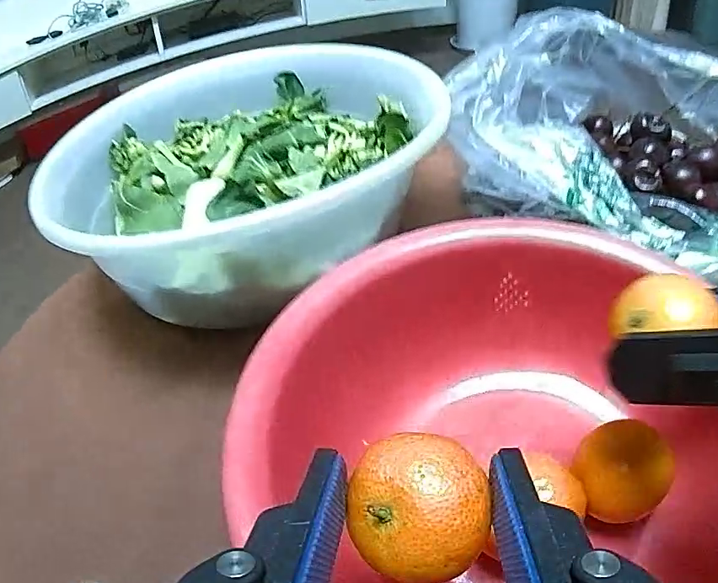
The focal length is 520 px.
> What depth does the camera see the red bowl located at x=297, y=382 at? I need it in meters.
Roughly 0.175 m.
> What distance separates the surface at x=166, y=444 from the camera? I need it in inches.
Its depth is about 8.6 in.
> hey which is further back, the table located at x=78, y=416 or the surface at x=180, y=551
The farther one is the table located at x=78, y=416.
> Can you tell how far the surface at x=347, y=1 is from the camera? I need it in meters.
I'd estimate 1.593 m.
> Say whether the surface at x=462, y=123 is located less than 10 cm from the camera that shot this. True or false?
false
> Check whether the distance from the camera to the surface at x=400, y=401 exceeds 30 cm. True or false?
false
